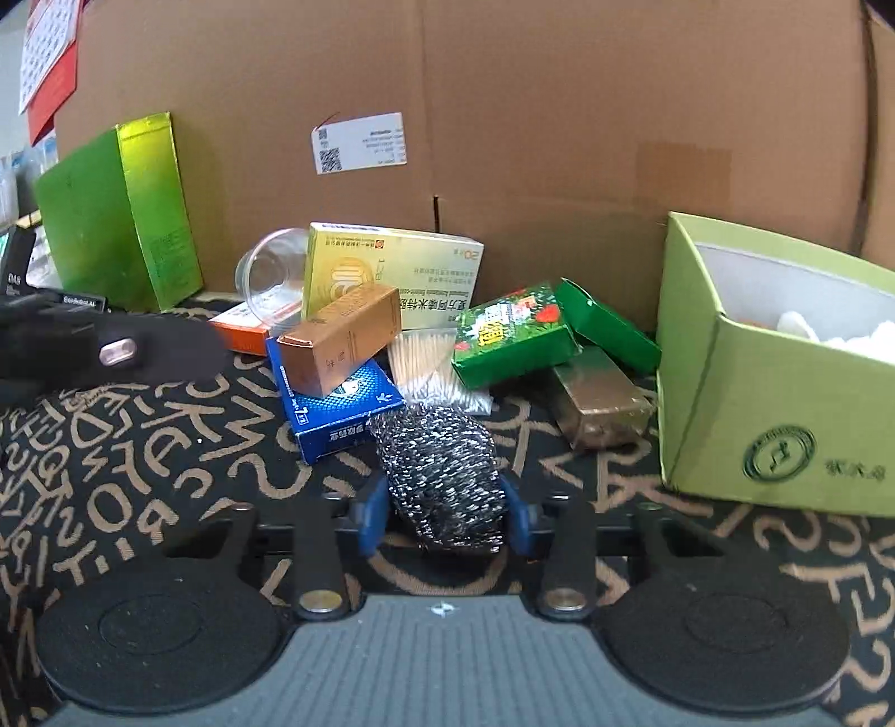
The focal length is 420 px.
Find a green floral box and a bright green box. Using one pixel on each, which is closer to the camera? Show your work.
Green floral box: pixel (517, 334), depth ≈ 21.2 cm
Bright green box: pixel (769, 418), depth ≈ 12.6 cm
Depths: 12.6 < 21.2
Closer: bright green box
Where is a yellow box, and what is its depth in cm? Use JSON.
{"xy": [433, 268], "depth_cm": 27.3}
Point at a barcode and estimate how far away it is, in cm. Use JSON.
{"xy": [330, 163], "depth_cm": 29.0}
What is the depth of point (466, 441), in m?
0.137
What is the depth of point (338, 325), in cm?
20.7
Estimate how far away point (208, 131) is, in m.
0.299
